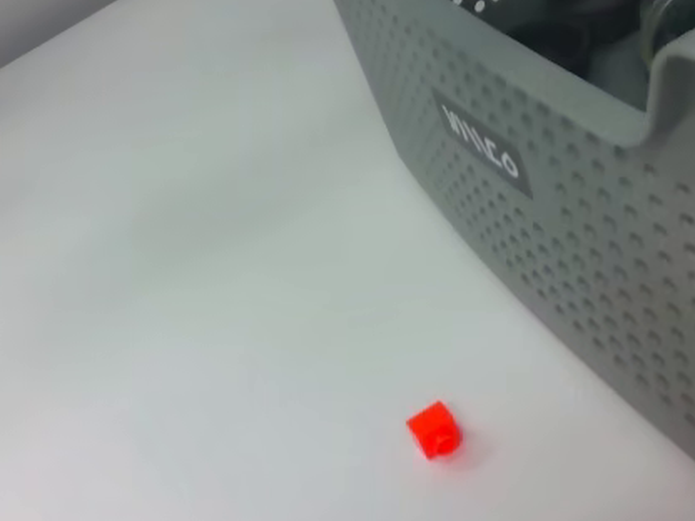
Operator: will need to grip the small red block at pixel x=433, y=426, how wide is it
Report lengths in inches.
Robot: approximately 0.6 inches
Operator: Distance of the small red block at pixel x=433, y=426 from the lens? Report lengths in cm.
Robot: approximately 36.7 centimeters
